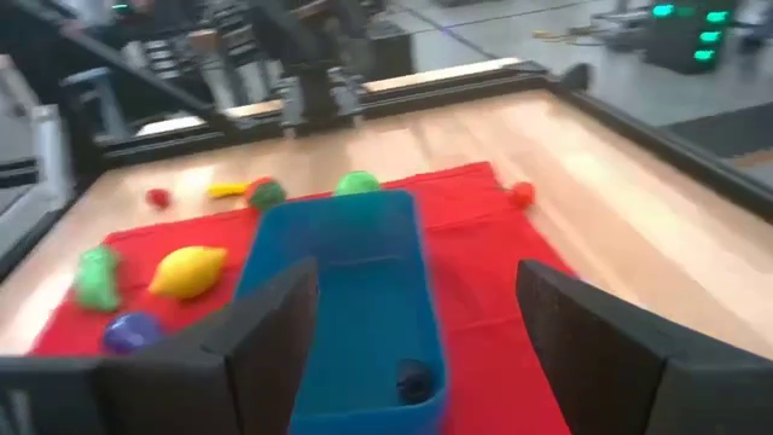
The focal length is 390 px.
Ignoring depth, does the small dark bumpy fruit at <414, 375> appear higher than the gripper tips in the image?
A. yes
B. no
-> B
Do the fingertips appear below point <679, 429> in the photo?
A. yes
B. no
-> B
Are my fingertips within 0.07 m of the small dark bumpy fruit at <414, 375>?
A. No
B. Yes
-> A
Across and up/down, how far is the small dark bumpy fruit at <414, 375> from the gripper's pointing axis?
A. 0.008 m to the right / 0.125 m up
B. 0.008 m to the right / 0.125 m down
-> B
